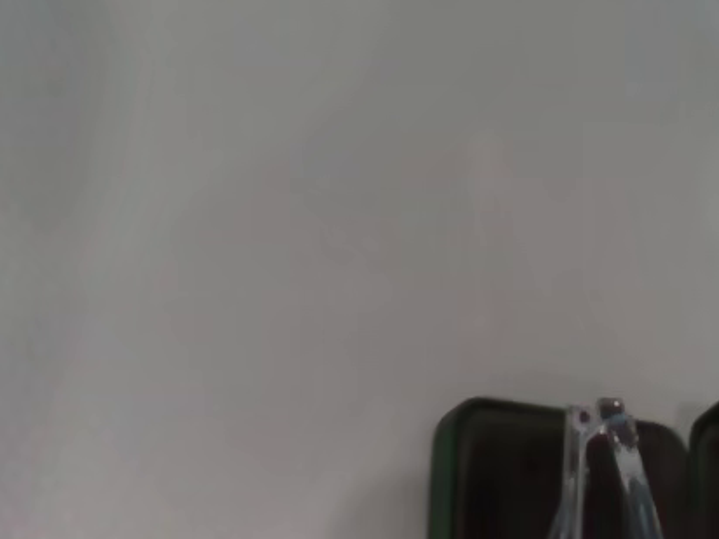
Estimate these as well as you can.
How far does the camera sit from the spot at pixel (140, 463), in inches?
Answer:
It's roughly 9.1 inches from the lens.
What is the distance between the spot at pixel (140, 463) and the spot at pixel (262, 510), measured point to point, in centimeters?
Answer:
Approximately 2.9 centimeters.
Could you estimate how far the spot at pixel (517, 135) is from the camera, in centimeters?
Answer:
Depth: 29.7 centimeters.
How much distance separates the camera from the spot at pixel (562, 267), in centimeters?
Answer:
About 28.5 centimeters from the camera.
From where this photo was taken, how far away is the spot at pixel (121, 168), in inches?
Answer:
Depth: 10.1 inches.
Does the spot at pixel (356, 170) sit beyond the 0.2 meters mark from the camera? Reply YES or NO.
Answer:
YES
